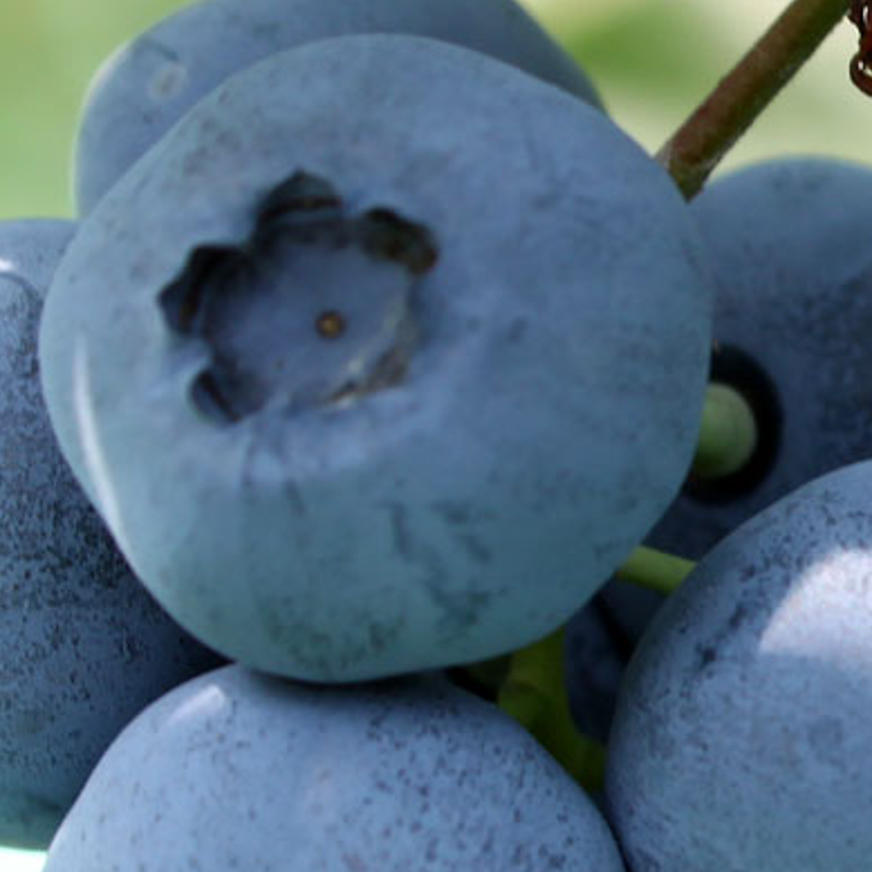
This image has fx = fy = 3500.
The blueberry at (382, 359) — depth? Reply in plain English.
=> Measured from the camera, the blueberry at (382, 359) is 8.3 centimetres away.
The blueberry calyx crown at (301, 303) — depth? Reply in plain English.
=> Measured from the camera, the blueberry calyx crown at (301, 303) is 8.4 centimetres away.
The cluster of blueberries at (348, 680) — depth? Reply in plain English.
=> Measured from the camera, the cluster of blueberries at (348, 680) is 8.5 centimetres away.
